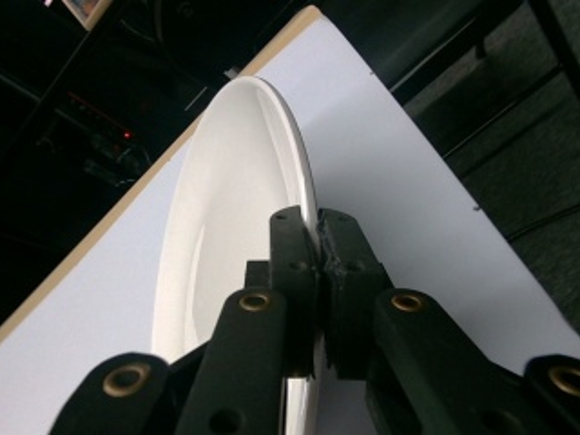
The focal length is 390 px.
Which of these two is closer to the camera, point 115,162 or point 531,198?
point 531,198

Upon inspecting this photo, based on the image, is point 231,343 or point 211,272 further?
point 211,272

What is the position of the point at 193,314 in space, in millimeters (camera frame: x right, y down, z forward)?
(-60, 60, 240)

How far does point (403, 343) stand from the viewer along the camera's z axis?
0.062m

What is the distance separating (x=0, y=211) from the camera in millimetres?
1479

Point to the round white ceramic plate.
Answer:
[238,191]

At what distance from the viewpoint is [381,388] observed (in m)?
0.077

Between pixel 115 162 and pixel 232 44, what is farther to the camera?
pixel 115 162

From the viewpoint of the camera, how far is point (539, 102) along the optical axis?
95.2 cm

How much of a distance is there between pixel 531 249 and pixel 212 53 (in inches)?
28.30

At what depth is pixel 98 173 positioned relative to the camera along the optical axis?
195.0 cm

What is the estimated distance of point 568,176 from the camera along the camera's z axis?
32.70 inches

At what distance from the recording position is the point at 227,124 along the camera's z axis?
212 millimetres

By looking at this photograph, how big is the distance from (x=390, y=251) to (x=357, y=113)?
0.103 m

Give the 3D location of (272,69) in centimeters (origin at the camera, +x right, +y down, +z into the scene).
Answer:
(-1.6, -13.8, 36.6)

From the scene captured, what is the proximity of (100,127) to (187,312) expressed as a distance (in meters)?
2.059

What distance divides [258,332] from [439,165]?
14.8 cm

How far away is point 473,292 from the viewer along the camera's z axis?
5.75 inches
